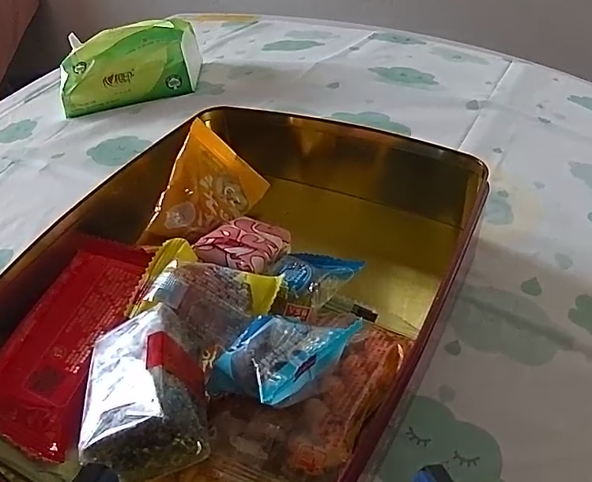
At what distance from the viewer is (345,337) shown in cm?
15.1

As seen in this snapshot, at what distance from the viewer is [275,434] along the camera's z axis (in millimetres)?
151

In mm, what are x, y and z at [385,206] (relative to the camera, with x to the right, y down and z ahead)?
(53, -22, 287)

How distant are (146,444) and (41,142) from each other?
0.39m

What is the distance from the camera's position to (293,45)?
546 millimetres

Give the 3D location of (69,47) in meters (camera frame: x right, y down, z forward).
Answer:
(-1.033, -0.964, 2.006)

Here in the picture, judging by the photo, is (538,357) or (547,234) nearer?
(538,357)

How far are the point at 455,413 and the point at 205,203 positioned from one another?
0.15m

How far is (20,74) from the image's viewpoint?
237.7 centimetres

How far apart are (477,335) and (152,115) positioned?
0.34m

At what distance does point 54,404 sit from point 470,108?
0.38m

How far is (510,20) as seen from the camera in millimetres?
1015

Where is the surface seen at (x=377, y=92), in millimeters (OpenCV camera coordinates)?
(74, -136, 423)

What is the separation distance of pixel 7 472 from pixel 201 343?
10.6 centimetres

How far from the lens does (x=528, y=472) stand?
160 mm

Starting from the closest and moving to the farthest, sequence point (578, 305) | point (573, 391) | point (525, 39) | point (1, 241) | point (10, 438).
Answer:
1. point (10, 438)
2. point (573, 391)
3. point (578, 305)
4. point (1, 241)
5. point (525, 39)

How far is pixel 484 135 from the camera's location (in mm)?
357

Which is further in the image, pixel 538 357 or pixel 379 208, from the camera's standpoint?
pixel 379 208

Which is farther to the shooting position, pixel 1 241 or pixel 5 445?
pixel 1 241

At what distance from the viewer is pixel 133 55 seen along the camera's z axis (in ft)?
1.40

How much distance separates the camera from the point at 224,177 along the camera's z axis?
0.26 meters

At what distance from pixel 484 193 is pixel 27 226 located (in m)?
0.30

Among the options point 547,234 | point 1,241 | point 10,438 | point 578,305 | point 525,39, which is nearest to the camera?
point 10,438
